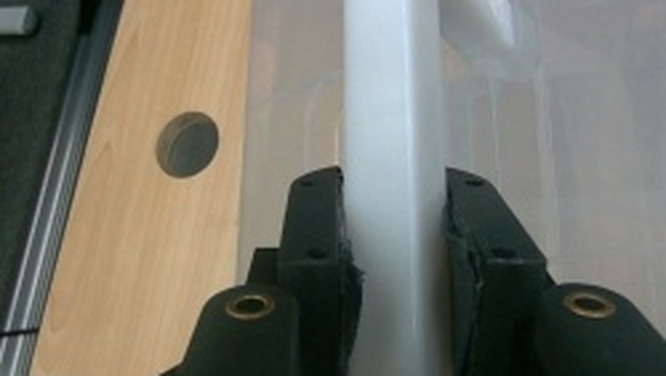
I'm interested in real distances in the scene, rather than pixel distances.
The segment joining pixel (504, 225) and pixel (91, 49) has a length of 142.7 centimetres.
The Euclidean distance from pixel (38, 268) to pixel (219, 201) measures 100.6 centimetres.
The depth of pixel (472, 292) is 8.3 centimetres.
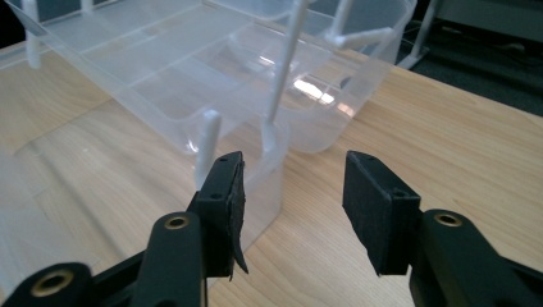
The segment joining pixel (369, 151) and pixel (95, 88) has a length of 40.7 centimetres.
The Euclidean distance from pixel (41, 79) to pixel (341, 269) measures 52.7 centimetres.
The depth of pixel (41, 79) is 44.7 centimetres.
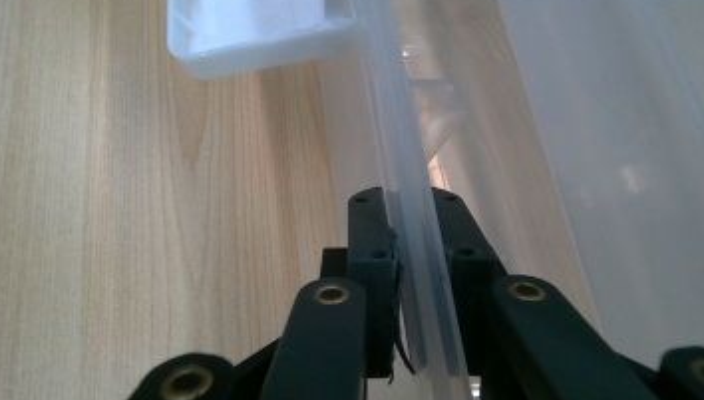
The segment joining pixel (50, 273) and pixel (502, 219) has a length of 17.9 centimetres.
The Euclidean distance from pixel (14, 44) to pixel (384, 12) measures 16.7 centimetres.
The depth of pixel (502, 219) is 19.3 centimetres.
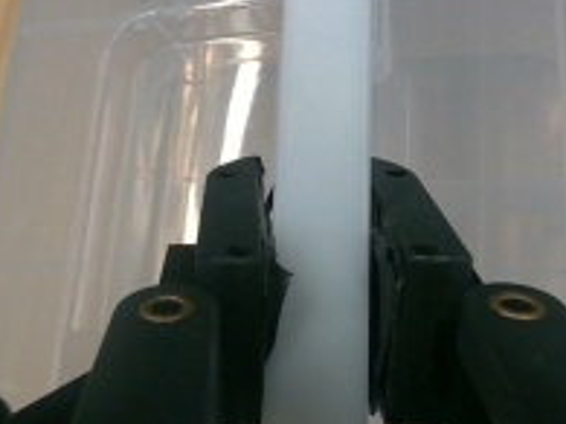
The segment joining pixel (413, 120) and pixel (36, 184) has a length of 21.4 centimetres.
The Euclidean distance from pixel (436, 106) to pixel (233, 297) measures 26.5 centimetres.
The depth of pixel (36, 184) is 35.9 centimetres.
